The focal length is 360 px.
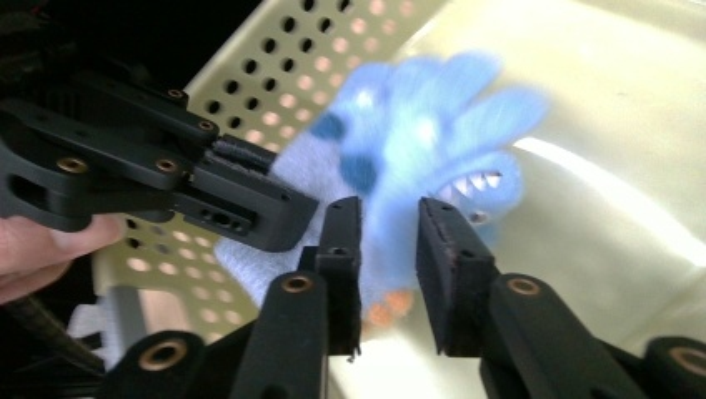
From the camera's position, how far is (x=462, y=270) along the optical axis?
0.071 meters

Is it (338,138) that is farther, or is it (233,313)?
(233,313)

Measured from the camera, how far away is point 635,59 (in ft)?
0.543

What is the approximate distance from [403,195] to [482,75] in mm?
62

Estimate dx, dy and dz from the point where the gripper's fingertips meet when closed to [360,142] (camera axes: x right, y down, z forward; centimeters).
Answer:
(-0.6, -2.9, 2.9)

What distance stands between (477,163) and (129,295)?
6.34 inches

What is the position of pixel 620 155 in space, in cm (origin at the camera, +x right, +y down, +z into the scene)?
(11.6, -1.9, 15.5)

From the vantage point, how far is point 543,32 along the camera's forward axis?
193 millimetres

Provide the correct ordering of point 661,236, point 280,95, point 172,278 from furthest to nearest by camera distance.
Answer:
point 280,95
point 172,278
point 661,236

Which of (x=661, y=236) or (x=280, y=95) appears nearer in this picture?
(x=661, y=236)

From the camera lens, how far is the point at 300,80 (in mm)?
216

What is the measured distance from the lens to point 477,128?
0.452ft

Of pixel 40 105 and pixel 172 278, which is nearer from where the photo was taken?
pixel 40 105

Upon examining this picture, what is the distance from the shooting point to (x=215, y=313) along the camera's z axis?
0.196 metres

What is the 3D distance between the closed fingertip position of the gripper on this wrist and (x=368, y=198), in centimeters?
2.6

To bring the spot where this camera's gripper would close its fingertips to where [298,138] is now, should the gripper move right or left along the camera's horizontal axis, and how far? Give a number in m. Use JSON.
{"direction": "left", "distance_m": 0.029}

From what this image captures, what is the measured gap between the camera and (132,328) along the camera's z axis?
0.153 meters

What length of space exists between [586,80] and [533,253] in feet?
0.292

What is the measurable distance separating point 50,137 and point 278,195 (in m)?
0.067

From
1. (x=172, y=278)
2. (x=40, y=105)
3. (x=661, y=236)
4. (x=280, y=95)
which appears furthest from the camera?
(x=280, y=95)

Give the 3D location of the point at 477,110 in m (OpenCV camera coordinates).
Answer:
(0.049, -0.035, 0.141)

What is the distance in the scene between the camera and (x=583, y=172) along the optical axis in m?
0.160

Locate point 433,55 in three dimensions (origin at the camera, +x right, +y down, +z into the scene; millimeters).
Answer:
(50, -89, 223)

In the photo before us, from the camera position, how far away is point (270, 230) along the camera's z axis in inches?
5.08

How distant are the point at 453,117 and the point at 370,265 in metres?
0.066

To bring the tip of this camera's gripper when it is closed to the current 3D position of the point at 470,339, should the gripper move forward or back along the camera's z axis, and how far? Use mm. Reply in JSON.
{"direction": "back", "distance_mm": 37}

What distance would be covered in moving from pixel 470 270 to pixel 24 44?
15.5 centimetres
